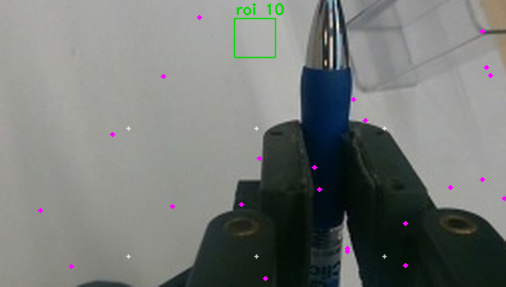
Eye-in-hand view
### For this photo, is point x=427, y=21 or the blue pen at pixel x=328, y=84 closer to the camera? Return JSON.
{"estimate": "blue pen at pixel x=328, y=84"}

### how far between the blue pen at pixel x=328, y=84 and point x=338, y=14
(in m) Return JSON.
{"estimate_m": 0.015}

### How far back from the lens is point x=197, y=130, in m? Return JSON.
{"estimate_m": 0.210}

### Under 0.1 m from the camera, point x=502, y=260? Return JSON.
{"estimate": true}

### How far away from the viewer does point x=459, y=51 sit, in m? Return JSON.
{"estimate_m": 0.207}

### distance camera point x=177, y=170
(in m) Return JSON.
{"estimate_m": 0.201}

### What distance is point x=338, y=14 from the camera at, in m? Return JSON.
{"estimate_m": 0.092}

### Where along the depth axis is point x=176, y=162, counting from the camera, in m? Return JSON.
{"estimate_m": 0.202}

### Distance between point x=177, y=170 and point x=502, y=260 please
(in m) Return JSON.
{"estimate_m": 0.158}

